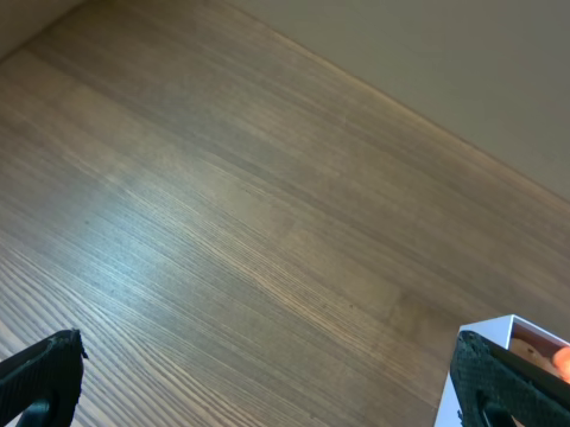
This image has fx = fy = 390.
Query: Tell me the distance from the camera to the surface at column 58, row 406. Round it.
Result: Roughly 8 centimeters.
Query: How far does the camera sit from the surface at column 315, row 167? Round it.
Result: Looks like 55 centimeters.
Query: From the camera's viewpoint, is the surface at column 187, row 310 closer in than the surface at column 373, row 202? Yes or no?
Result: Yes
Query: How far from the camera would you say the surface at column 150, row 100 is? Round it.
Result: I'd estimate 54 centimeters.
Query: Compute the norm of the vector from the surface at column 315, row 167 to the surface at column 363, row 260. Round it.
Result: Close to 15 centimeters.
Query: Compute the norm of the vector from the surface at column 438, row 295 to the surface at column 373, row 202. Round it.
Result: They're about 15 centimeters apart.
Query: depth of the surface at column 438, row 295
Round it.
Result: About 50 centimeters from the camera.
